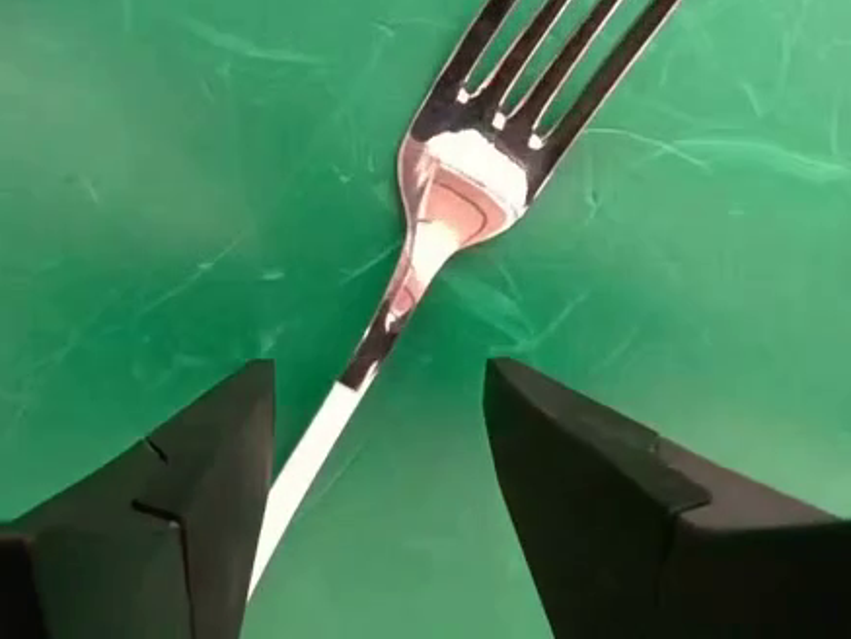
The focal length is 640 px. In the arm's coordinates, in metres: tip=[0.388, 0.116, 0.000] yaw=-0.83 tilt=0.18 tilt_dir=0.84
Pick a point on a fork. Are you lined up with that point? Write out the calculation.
Fork: at (476, 172)
Spot straight below the gripper: (393, 378)
Error right in the image ~ 0.013 m
Error up in the image ~ 0.038 m
Image right, in the arm's axes = (cos(yaw), sin(yaw)) = (cos(-0.83), sin(-0.83)) = (0.675, -0.738)
Image up, in the arm's axes = (-sin(yaw), cos(yaw)) = (0.738, 0.675)
Move = error right * image right + error up * image up = 0.013 * (0.675, -0.738) + 0.038 * (0.738, 0.675) = (0.037, 0.016) m
Target = tip + move = (0.388, 0.116) + (0.037, 0.016) = (0.425, 0.132) m
Length of the move = sqrt(0.037**2 + 0.016**2) = 0.040 m
Lined up (within 0.02 m)? 0.040 >= 0.02, so no
